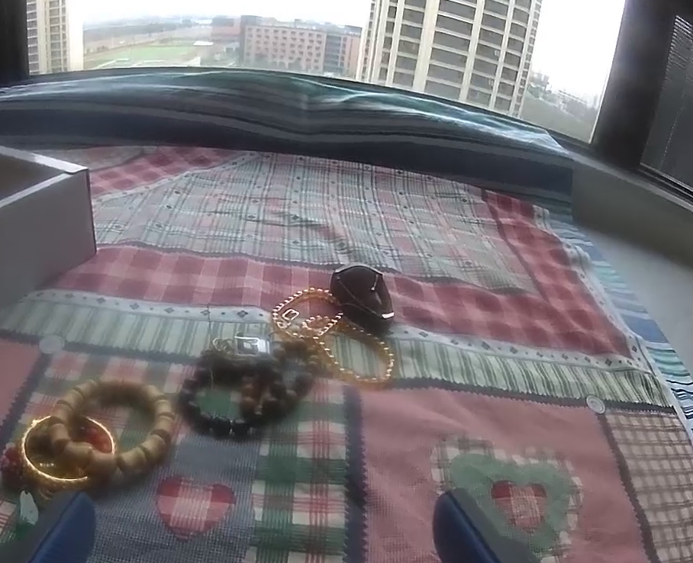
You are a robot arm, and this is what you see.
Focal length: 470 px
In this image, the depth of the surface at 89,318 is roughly 36 cm.
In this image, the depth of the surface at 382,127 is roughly 77 cm.
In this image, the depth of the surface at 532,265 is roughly 61 cm.
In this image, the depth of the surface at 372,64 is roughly 87 cm.
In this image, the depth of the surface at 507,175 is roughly 81 cm.
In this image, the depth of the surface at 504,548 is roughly 8 cm.
